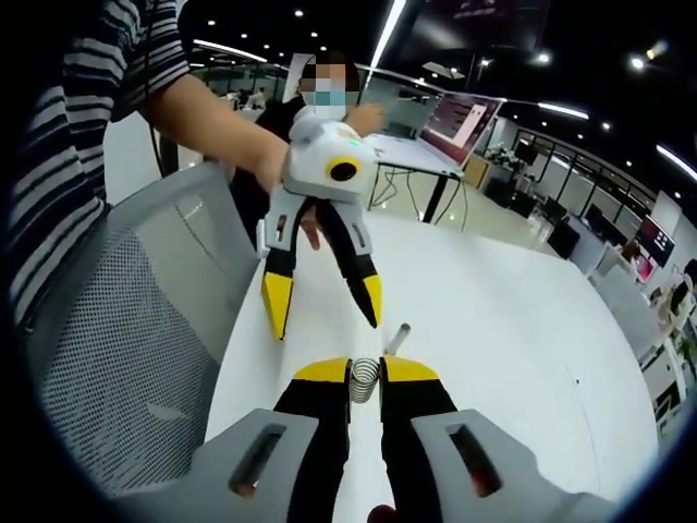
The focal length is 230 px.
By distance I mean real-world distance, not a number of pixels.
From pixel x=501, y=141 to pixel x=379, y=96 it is 3.213 metres.
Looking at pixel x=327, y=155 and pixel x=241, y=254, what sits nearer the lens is pixel x=327, y=155.
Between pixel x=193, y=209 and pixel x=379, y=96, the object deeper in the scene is pixel x=379, y=96.
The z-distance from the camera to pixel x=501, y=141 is 4.416 metres.
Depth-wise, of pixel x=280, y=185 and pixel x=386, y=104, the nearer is pixel x=280, y=185.
